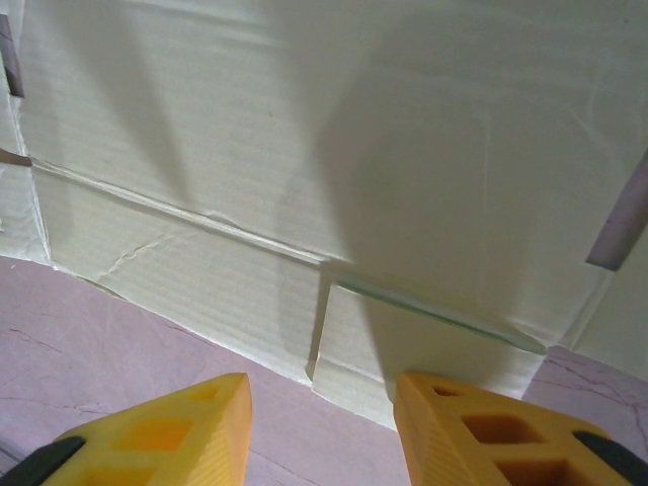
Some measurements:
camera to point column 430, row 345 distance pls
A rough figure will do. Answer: about 8 centimetres
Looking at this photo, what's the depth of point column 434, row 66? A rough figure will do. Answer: about 7 centimetres
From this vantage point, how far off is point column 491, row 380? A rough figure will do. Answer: about 8 centimetres
